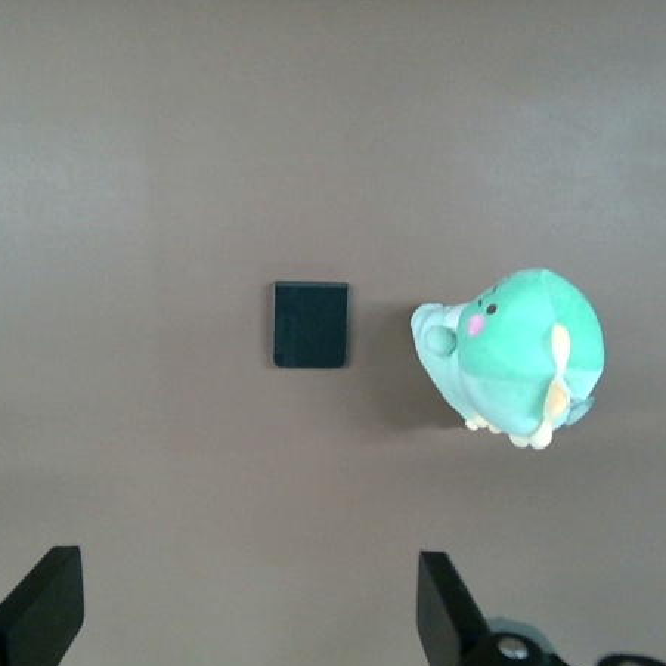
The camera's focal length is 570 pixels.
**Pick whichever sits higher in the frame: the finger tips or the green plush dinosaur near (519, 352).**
The green plush dinosaur near (519, 352) is higher in the frame.

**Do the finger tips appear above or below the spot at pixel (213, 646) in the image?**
The finger tips appear above the spot at pixel (213, 646) in the image.

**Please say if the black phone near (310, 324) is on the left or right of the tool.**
Should be right.

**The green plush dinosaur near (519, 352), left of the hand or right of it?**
My answer: right.

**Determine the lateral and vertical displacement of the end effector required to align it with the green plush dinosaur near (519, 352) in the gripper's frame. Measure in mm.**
Move the gripper 172 mm to the right and 35 mm up.

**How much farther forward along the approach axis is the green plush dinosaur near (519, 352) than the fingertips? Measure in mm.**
Still 241 mm.

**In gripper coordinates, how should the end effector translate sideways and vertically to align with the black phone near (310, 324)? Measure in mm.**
The alignment correction needed for the black phone near (310, 324) in the tool frame is 32 mm to the right and 45 mm up.

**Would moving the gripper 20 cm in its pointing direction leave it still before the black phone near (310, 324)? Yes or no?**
Yes

